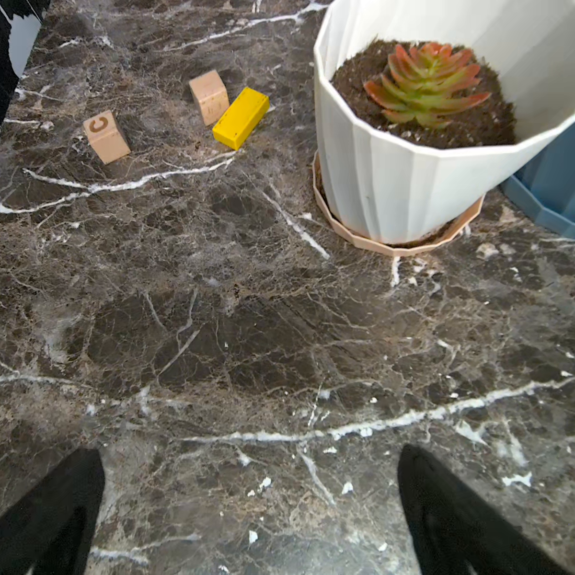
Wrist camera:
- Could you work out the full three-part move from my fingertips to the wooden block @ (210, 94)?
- left by 1.4 inches, up by 3.8 inches and forward by 11.2 inches
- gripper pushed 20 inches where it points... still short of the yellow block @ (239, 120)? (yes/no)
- no
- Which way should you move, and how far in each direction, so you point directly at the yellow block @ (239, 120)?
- left by 0.4 inches and up by 3.0 inches
